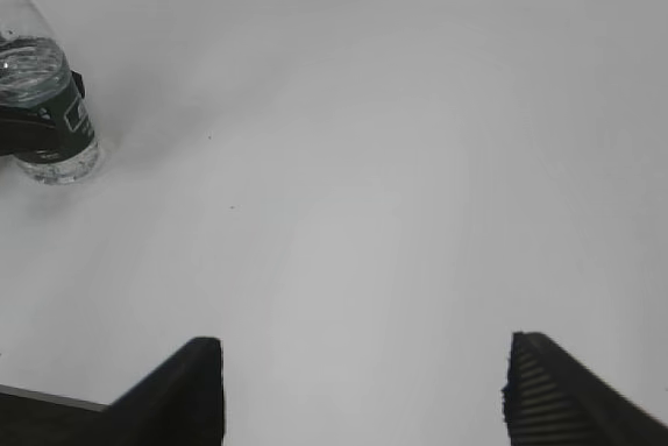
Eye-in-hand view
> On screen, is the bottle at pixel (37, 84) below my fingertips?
no
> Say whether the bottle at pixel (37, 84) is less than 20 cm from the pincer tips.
no
